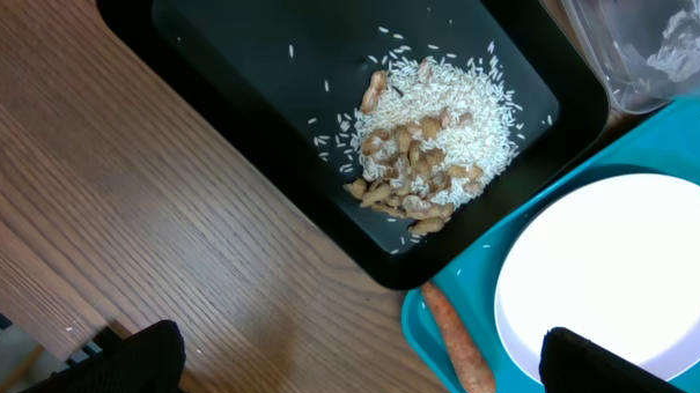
> If the carrot at (473, 371) stays put, which way does the teal tray at (679, 143) go to reach it, right or left?
left
> In the image, should the teal tray at (679, 143) move up or down to reach the white bowl at (618, 269)?
down
> Is the claw currently positioned right of the black tray at (212, 44)? Write 1 for yes and 0 for no.
1
